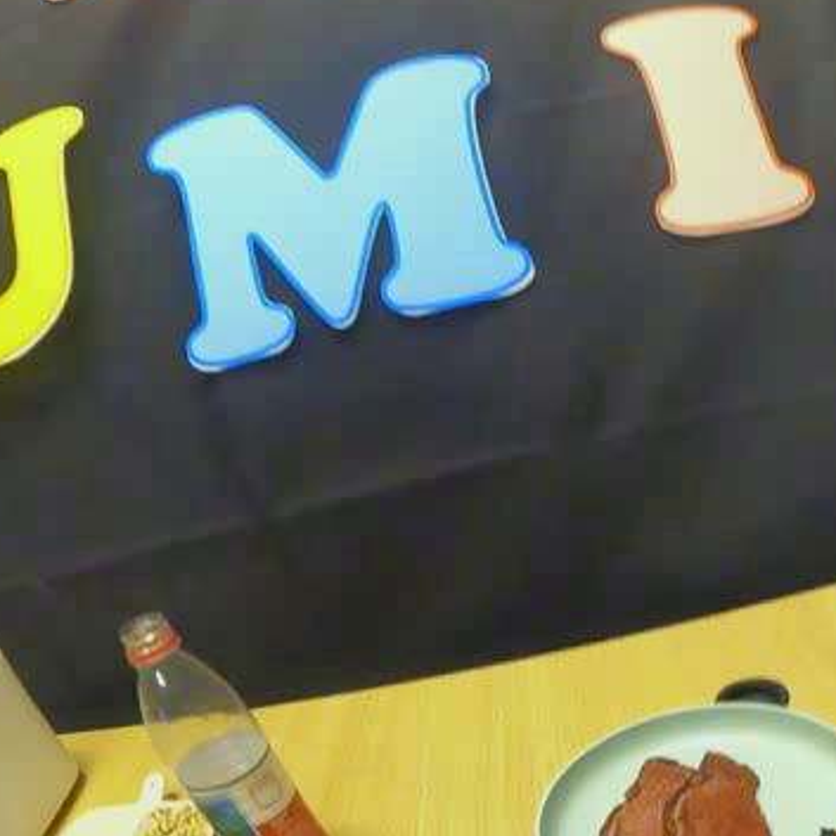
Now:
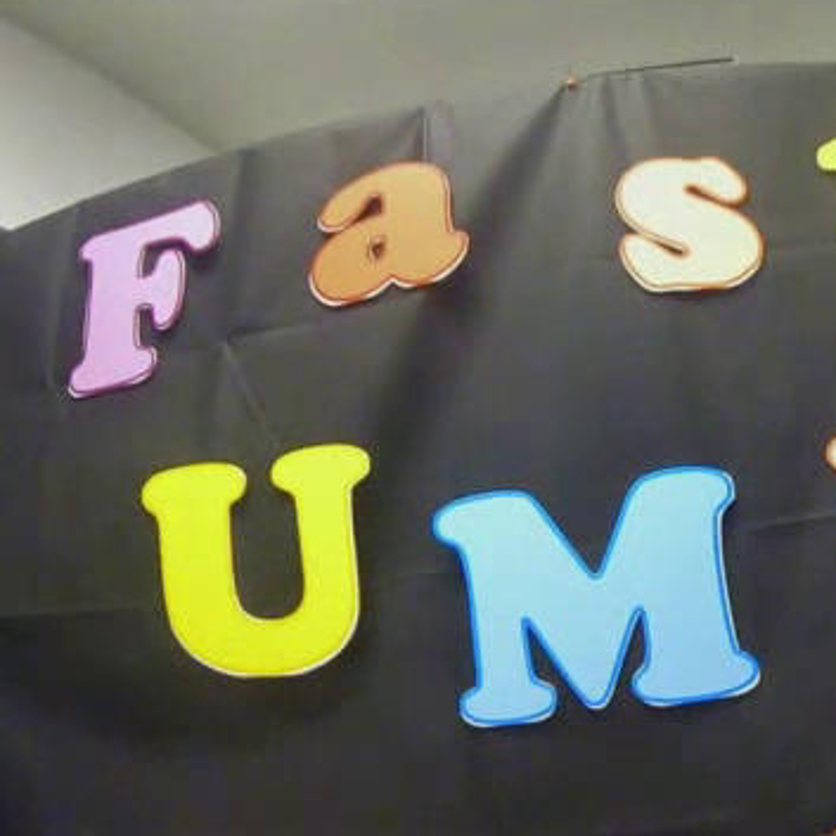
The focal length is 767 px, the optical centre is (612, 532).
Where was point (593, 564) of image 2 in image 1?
[326, 165]
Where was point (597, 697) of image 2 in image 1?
[342, 313]
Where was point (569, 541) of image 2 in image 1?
[298, 145]
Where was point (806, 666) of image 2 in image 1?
[589, 255]
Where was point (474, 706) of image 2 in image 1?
[202, 348]
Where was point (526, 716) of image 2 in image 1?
[262, 349]
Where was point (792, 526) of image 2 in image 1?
[561, 108]
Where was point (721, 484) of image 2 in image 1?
[473, 68]
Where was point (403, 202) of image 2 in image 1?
out of view
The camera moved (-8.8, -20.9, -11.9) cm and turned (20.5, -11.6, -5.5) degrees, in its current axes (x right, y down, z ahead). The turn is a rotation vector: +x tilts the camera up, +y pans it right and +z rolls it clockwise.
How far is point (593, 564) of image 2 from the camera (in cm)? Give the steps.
Match in image 1: (326, 165)
Lens distortion: too large to triangulate
Estimated depth ≈ 91.5 cm
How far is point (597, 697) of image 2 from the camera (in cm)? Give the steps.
Match in image 1: (342, 313)
Lens distortion: too large to triangulate
Estimated depth ≈ 88.6 cm
